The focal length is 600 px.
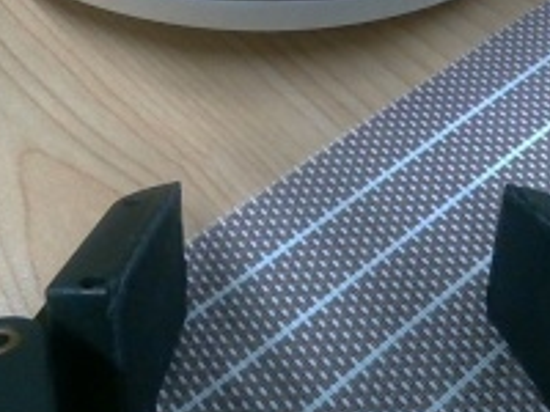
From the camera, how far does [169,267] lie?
0.09m

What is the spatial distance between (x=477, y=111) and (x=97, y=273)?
0.305 ft

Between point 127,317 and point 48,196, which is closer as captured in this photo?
point 127,317

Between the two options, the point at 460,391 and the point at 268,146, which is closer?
the point at 460,391

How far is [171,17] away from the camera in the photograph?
114mm

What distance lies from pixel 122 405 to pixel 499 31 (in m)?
0.12

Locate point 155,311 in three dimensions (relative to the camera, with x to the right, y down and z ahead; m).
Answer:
(-0.015, 0.014, 0.078)

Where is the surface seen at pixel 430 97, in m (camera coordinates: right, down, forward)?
(0.034, -0.024, 0.131)

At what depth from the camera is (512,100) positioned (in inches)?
5.13

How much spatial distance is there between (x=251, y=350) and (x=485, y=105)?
73 millimetres

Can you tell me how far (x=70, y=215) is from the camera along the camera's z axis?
117 millimetres

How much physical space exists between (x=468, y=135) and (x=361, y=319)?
48mm

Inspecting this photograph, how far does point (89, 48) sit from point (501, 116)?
95 millimetres

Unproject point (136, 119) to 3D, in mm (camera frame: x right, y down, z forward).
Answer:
(-30, -19, 129)

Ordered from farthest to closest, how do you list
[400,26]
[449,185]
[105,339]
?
[400,26] → [449,185] → [105,339]

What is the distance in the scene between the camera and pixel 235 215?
11.7 cm

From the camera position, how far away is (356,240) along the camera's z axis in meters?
0.11

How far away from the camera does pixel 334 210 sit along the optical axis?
11.7 cm

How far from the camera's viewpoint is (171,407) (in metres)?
0.10

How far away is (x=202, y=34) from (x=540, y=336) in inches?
3.94

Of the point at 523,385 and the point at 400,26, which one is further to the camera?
the point at 400,26

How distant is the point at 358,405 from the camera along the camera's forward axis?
98mm

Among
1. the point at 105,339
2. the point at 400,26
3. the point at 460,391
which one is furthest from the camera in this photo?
the point at 400,26
